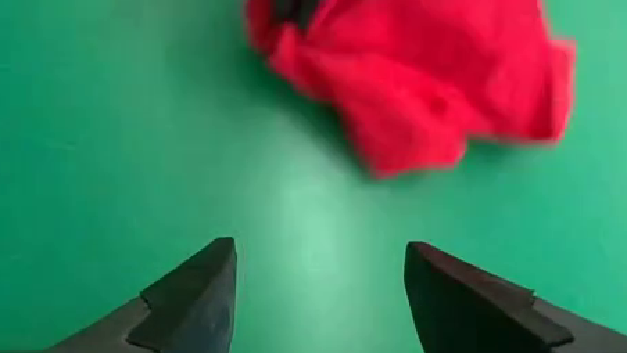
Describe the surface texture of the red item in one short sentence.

It looks soft and wrinkled, with uneven folds like fabric.

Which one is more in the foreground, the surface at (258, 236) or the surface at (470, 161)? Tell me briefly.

The surface at (258, 236) is nearer.

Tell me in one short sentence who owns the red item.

I can't tell who owns it from the photo.

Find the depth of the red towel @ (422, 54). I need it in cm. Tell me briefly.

Close to 28 centimeters.

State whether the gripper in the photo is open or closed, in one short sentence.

The gripper is open.

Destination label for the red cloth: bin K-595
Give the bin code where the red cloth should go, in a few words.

Bin K-595

